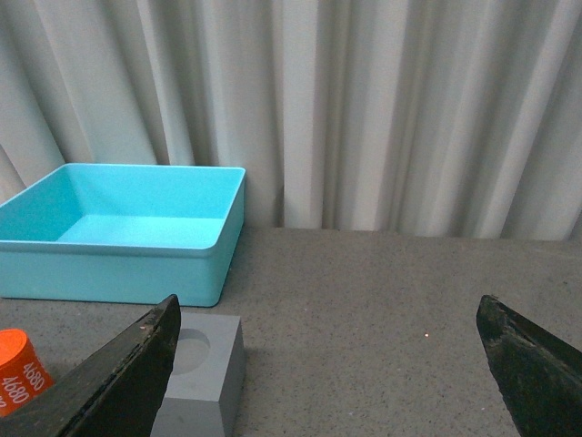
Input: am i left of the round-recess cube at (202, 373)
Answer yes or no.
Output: No.
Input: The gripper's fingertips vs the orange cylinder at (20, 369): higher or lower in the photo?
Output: Higher.
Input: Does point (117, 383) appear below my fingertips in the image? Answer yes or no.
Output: Yes.
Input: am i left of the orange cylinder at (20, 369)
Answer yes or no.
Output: No.
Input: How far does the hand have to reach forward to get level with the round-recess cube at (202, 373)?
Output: 0.121 meters.
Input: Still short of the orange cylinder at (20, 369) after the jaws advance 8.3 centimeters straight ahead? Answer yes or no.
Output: Yes.
